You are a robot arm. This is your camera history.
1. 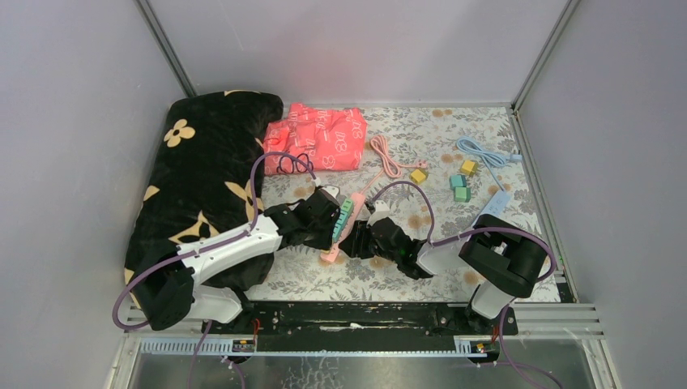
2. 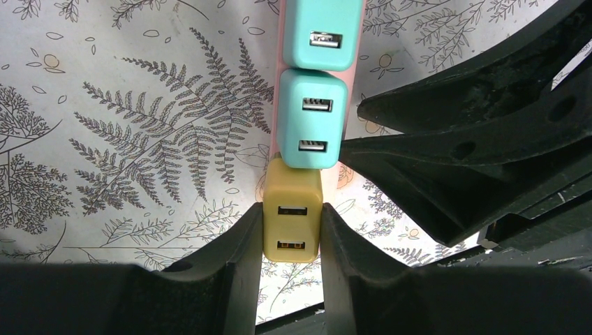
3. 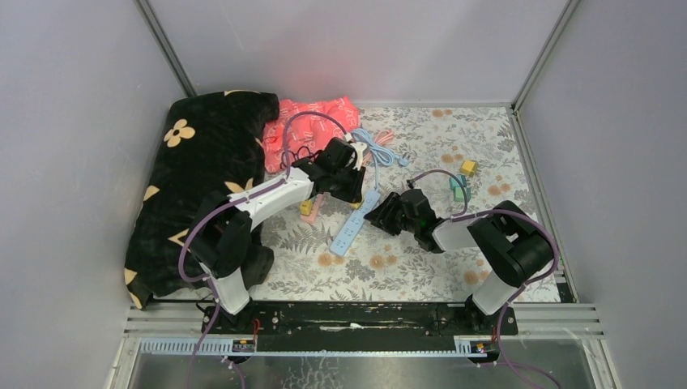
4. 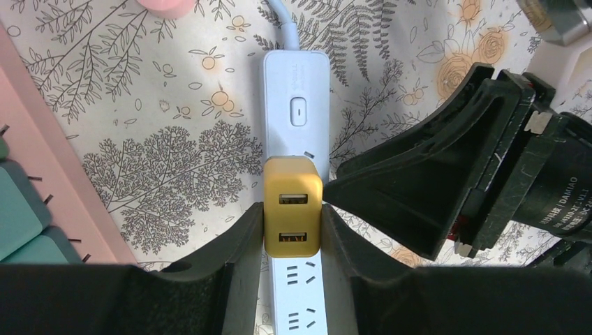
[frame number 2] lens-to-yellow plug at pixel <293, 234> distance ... 13 centimetres
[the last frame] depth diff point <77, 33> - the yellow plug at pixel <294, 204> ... 5 centimetres
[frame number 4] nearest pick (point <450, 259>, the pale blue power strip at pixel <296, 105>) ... The pale blue power strip at pixel <296, 105>
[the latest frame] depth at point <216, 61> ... 20 centimetres
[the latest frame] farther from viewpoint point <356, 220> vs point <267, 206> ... Point <356, 220>
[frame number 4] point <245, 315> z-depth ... 8 centimetres
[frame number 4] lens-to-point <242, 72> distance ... 21 centimetres
